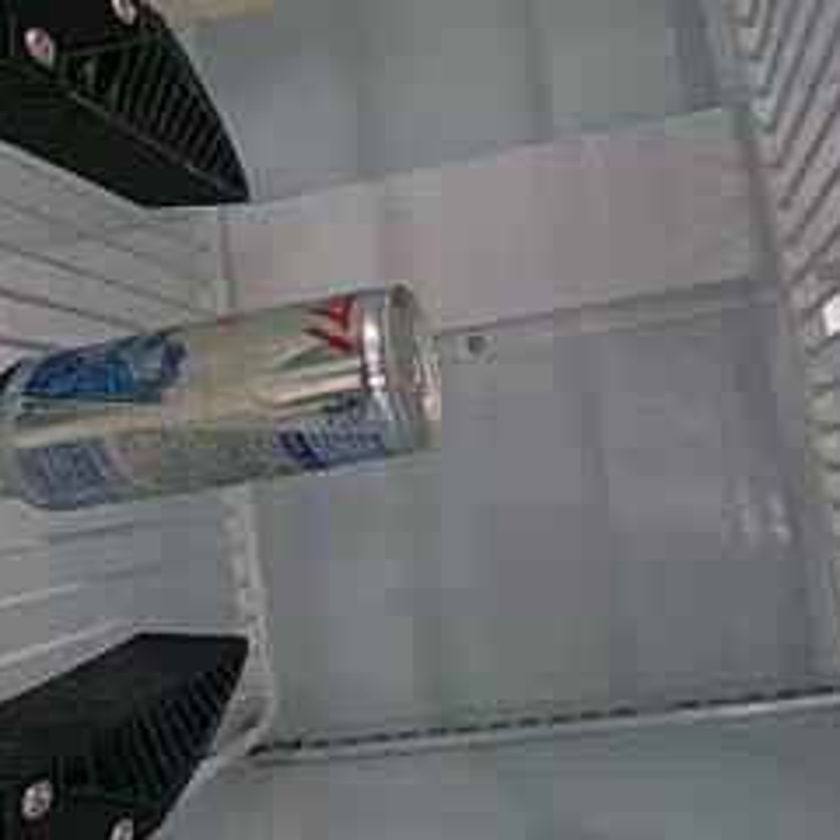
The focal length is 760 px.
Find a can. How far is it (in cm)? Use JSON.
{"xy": [229, 400], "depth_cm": 21.7}
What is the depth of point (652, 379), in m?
0.377
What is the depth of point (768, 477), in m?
0.367
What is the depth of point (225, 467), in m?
0.225
